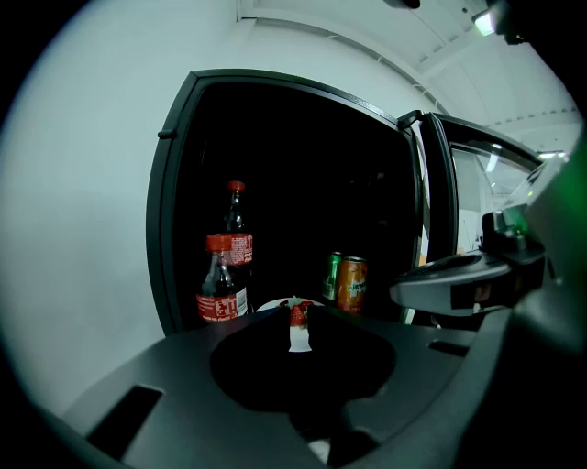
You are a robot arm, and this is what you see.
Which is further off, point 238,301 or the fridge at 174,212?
point 238,301
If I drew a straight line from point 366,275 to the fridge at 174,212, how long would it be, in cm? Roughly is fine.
29 cm
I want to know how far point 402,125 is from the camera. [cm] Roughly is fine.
16 cm
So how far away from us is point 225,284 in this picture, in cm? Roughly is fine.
13 cm
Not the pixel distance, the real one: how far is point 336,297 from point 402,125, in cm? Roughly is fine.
35 cm
